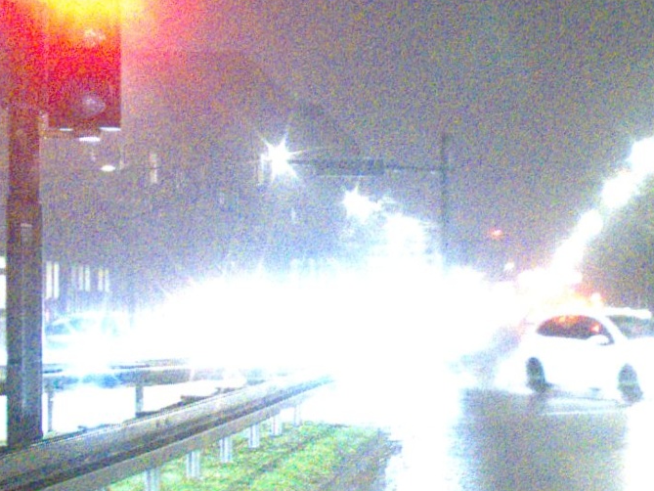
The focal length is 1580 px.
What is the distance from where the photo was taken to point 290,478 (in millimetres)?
12782

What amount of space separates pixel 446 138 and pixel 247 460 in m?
32.2

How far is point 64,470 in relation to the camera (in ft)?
25.7

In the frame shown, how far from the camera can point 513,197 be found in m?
42.1

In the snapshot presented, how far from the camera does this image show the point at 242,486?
1200 centimetres

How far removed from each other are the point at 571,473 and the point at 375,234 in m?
27.7

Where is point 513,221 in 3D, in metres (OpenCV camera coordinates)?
(4.95, -0.64, 41.93)

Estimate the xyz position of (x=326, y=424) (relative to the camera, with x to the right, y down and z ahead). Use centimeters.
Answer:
(-1, 191, 1798)

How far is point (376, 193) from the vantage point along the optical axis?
139 feet

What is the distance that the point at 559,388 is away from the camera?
28475mm

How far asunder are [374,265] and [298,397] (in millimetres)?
27359

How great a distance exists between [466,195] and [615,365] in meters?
15.3

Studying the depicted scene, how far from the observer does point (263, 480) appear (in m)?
12.4

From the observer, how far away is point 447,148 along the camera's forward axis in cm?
4538

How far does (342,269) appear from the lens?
42425 millimetres

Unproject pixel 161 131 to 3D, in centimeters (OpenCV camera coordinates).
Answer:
(-613, -406, 6176)
